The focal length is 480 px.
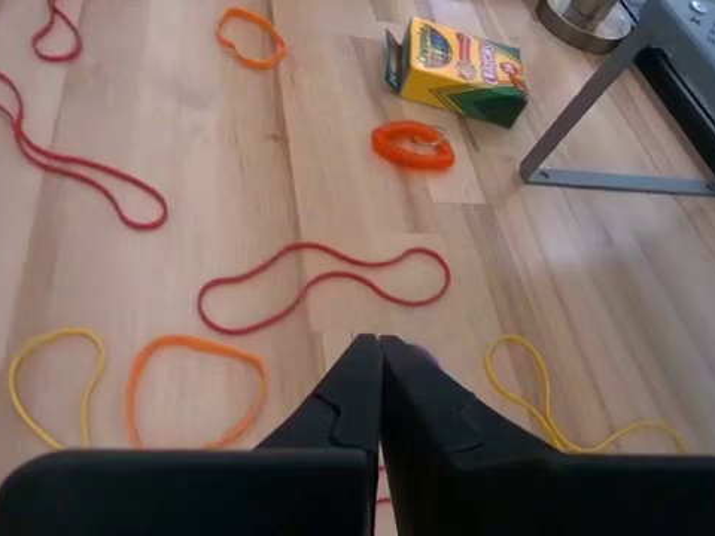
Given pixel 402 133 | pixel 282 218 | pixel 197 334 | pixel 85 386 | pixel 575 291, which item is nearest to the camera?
pixel 85 386

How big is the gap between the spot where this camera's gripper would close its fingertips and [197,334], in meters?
0.149

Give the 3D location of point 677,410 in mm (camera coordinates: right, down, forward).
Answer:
(188, 84, 288)

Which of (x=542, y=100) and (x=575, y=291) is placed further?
(x=542, y=100)

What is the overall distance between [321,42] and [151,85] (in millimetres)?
144

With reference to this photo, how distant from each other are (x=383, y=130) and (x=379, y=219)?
7.5 cm

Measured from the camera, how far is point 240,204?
11.03 inches

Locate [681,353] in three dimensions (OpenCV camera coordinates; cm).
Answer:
(20.8, 5.5, 31.5)

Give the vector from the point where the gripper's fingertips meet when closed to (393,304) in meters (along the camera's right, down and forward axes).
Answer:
(0.014, 0.001, 0.163)

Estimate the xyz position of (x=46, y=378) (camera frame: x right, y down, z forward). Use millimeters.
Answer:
(-135, 48, 202)

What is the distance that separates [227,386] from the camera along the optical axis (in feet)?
0.729

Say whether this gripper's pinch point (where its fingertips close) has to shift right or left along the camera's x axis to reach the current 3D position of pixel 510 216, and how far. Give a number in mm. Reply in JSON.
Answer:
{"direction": "right", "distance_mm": 99}

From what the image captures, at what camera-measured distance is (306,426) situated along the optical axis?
64mm

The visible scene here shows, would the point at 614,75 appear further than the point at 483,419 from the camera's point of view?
Yes

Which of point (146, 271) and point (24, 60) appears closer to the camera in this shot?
point (146, 271)

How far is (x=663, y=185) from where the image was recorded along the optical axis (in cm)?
41.0

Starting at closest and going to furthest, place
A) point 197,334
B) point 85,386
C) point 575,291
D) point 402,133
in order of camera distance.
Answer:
point 85,386
point 197,334
point 575,291
point 402,133

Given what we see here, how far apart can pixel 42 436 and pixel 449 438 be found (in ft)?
0.637

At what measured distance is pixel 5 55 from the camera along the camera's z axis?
0.291m

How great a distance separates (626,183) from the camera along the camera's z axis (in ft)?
1.301

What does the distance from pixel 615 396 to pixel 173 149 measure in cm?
29.9

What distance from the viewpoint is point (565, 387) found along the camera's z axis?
0.902 ft

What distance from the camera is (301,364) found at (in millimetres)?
238

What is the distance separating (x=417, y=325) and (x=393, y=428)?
0.610 ft

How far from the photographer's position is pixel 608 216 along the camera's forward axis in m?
0.369

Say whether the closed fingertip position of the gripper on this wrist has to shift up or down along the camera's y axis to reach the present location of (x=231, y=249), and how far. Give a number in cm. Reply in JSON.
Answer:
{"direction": "up", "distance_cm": 2.9}

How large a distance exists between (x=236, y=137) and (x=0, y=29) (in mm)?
169
